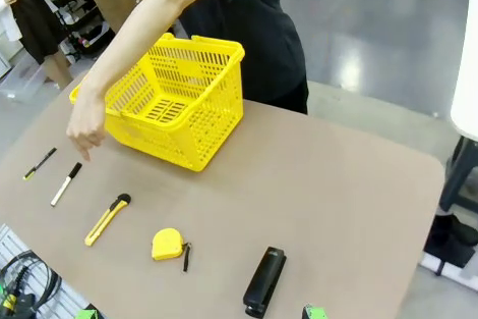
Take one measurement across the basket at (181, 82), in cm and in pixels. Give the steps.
Physical size ≈ 28.7 cm
Edges: (155, 156), (200, 37)
Apparent size = √((200 - 155)² + (156 - 37)²) = 127 px
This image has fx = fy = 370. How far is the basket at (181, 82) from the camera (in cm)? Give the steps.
Depth = focal length · physical size / apparent size = 370 · 28.7 / 127 = 83.6 cm
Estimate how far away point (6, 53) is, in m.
3.953
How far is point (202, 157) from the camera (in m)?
0.769
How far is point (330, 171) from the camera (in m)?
0.701
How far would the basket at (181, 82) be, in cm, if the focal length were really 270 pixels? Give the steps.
Depth = focal length · physical size / apparent size = 270 · 28.7 / 127 = 61.0 cm
